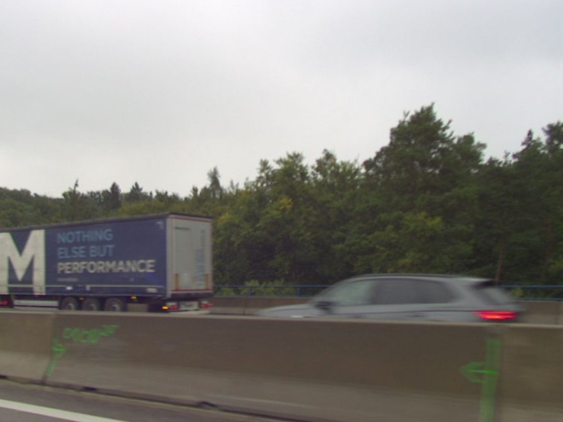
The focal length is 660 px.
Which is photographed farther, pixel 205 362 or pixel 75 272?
pixel 75 272

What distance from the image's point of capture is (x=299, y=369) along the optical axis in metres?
6.80

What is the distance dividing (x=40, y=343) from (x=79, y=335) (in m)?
0.82

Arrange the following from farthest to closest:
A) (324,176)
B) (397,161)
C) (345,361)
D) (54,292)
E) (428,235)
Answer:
(324,176)
(397,161)
(428,235)
(54,292)
(345,361)

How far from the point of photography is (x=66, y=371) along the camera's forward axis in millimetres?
8680

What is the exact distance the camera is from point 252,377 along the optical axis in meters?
7.08

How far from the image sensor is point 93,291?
2506 cm

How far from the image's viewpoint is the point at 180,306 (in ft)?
76.7

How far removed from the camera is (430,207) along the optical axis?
37.8 metres

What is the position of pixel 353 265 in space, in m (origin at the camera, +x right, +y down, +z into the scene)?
(4.61, 3.53, 45.01)

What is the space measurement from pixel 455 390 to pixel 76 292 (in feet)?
72.1

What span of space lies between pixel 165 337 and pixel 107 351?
3.57 feet

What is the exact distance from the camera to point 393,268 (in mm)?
37215

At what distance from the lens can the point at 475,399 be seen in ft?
19.3

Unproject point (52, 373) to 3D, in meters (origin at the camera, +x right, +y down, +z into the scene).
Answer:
(-3.19, 2.19, 8.79)

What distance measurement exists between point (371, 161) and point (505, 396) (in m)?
36.1

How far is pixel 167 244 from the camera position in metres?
23.3

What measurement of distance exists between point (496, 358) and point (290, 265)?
3601 cm

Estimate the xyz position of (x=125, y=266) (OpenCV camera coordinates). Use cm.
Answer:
(-585, 197, 2430)

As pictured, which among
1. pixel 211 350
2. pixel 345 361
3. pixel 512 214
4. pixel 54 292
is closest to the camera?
pixel 345 361

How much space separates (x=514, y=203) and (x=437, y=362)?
121 feet

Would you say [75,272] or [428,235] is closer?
[75,272]

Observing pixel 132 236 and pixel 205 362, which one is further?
pixel 132 236
